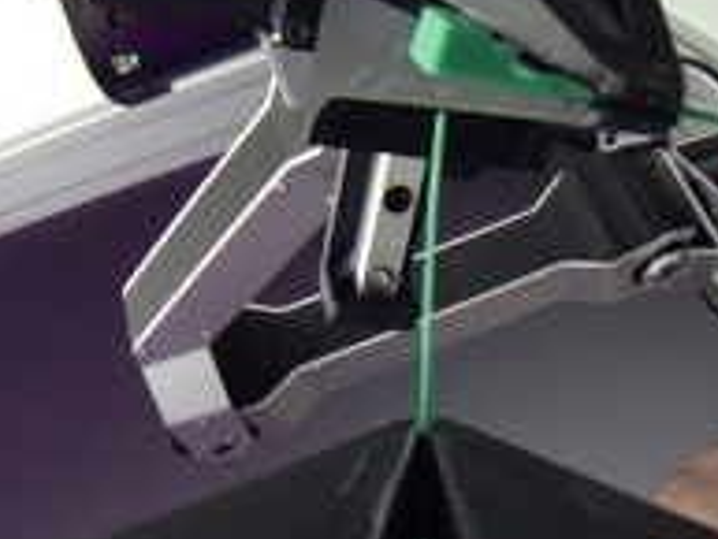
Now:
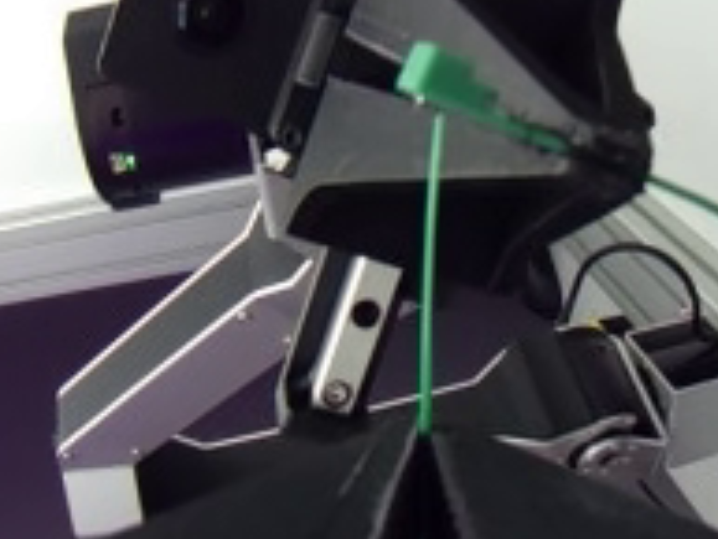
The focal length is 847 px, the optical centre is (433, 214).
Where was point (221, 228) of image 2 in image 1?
[243, 107]
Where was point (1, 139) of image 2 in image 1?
[9, 59]
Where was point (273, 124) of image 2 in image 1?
moved
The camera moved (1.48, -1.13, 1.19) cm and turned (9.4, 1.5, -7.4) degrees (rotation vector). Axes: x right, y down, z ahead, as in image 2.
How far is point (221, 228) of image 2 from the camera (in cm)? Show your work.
In image 1: (243, 107)
Lens distortion: small
Without the rotation = (243, 107) rotated by (-9.4, -1.5, 7.4) degrees = (228, 221)
Parallax in x = 228 - 221 = 7 px, too small to triangulate
Depth: about 76.6 cm
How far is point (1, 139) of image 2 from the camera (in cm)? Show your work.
In image 1: (9, 59)
Lens distortion: too large to triangulate
Depth: about 72.1 cm
